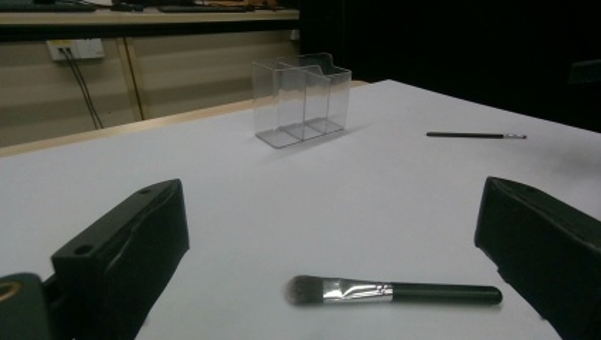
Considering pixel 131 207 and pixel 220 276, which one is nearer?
pixel 131 207

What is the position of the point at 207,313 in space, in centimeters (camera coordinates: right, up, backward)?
(-5.9, -9.0, -19.3)

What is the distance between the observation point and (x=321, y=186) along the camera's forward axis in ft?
1.065

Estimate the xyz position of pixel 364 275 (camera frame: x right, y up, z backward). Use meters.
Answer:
(0.047, -0.077, -0.224)

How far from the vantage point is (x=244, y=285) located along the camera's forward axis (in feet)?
0.695

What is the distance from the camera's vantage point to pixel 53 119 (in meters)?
1.203

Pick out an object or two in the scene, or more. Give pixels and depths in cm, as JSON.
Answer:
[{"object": "short brush", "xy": [394, 292], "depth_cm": 20.5}]

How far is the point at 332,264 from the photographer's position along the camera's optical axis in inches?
9.11

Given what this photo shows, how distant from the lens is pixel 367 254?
241 mm

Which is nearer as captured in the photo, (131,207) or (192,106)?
(131,207)

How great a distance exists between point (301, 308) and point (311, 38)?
142.4 cm

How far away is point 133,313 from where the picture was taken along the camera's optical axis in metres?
0.064

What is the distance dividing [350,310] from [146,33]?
1.072 meters

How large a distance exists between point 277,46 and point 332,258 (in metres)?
1.696

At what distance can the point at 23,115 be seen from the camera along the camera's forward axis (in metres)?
1.140

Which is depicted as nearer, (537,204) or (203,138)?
(537,204)

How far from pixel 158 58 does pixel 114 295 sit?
1545mm

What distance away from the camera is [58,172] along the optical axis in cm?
32.8
